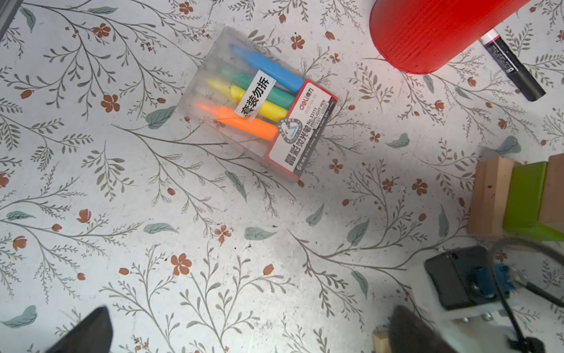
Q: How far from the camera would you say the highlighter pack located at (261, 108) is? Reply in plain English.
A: It's 27.5 cm away.
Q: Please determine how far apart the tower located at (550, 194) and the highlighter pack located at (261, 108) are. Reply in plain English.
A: Best guess: 26.0 cm.
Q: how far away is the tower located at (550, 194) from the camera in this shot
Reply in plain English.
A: It's roughly 26.8 cm from the lens.
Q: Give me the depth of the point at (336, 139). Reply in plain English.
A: 30.7 cm.
